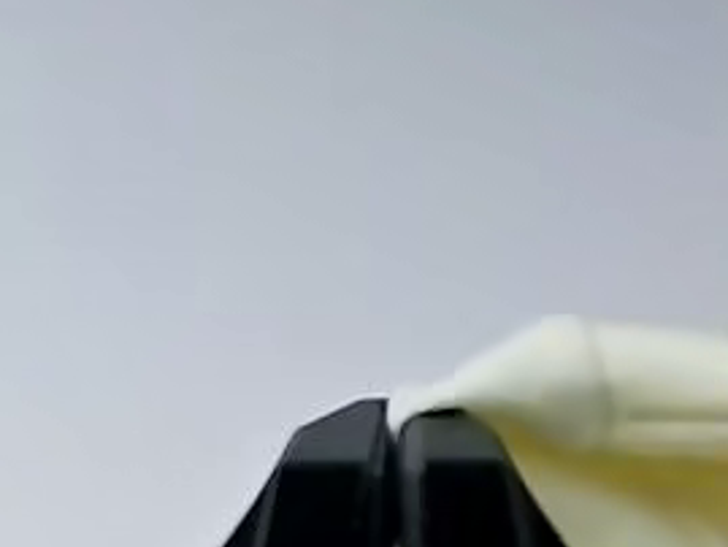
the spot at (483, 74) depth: 59 centimeters.
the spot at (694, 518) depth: 10 centimeters.
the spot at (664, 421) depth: 9 centimeters.
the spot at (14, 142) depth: 50 centimeters.
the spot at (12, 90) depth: 51 centimeters.
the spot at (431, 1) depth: 59 centimeters.
